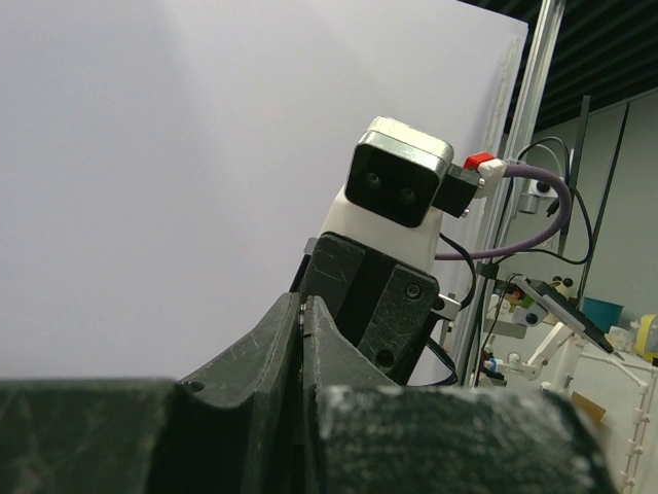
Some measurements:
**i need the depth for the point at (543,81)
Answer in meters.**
0.780 meters.

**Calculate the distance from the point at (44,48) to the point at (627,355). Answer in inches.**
117.4 inches.

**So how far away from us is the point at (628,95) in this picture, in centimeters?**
356.4 centimeters.

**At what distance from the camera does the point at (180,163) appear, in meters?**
0.815 meters.

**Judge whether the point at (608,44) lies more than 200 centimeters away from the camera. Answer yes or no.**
Yes.

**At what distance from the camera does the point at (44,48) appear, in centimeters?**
79.3 centimeters.

